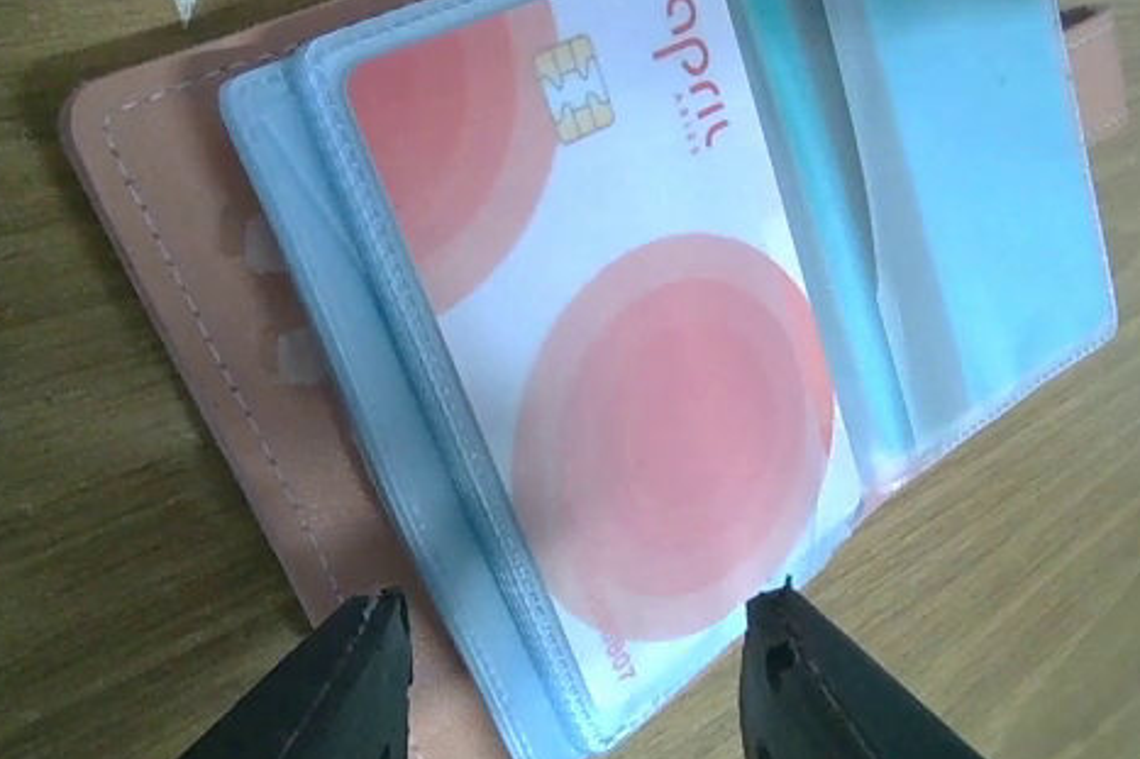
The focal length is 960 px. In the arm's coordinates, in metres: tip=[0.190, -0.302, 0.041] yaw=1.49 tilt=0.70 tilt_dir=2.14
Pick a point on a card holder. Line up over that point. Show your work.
Card holder: at (704, 203)
Where the gripper would land: (478, 600)
Gap right in the picture ≈ 0.033 m
Gap up in the picture ≈ 0.047 m
Picture right, in the arm's axes = (cos(yaw), sin(yaw)) = (cos(1.49), sin(1.49)) = (0.081, 0.997)
Picture up, in the arm's axes = (-sin(yaw), cos(yaw)) = (-0.997, 0.081)
Move = gap right × picture right + gap up × picture up = 0.033 × (0.081, 0.997) + 0.047 × (-0.997, 0.081) = (-0.044, 0.037) m
New position = tip + move = (0.190, -0.302) + (-0.044, 0.037) = (0.146, -0.265) m
Distance to move = √((-0.044)² + 0.037²) = 0.057 m
Lined up already (within 0.02 m)? 0.057 ≥ 0.02, so no
